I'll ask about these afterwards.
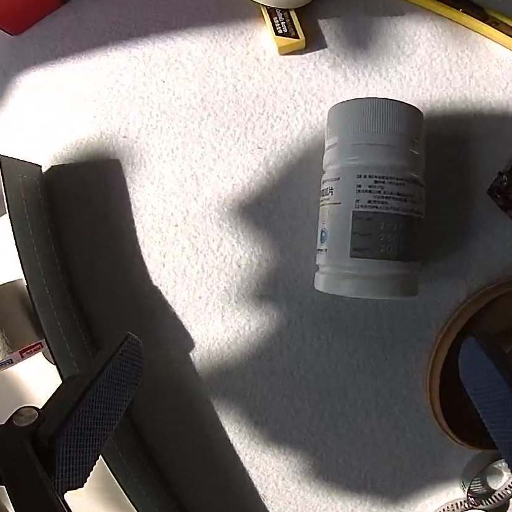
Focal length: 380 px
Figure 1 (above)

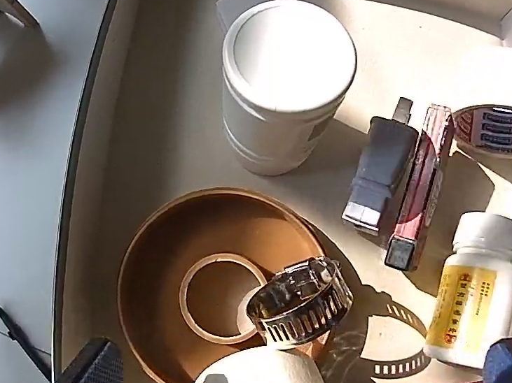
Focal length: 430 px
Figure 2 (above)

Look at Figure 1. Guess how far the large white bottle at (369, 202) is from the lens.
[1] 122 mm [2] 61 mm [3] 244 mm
1
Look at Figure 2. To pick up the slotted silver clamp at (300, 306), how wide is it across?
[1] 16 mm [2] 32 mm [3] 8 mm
2
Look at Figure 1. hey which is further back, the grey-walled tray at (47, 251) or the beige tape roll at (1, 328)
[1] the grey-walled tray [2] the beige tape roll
1
